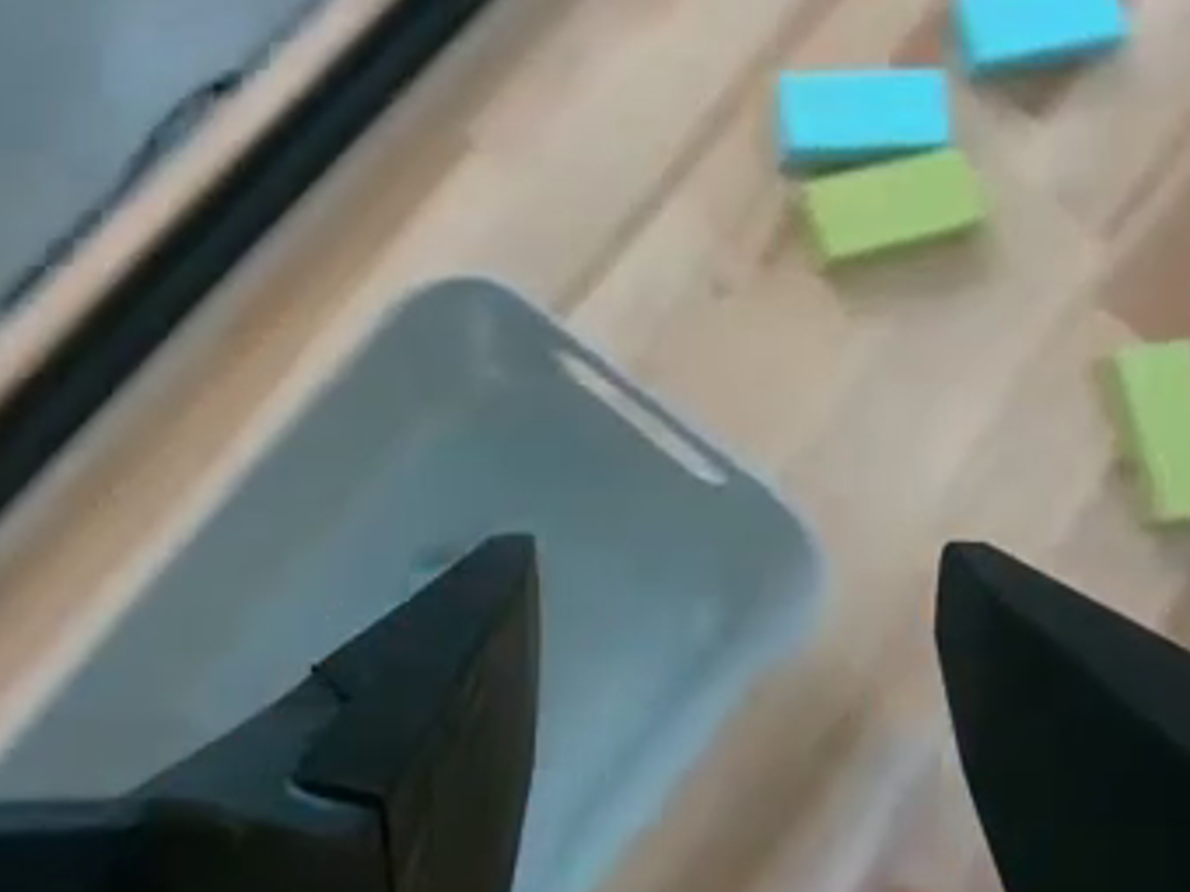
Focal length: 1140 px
Query: Moving the blue block at (859, 113) away from the photo's centre by pulling: which side is the puller on, right or left?
A. right
B. left
Result: A. right
Query: I want a half-size crop that includes the blue block at (859, 113). Which half do I discard, right or left?
A. left
B. right
Result: A. left
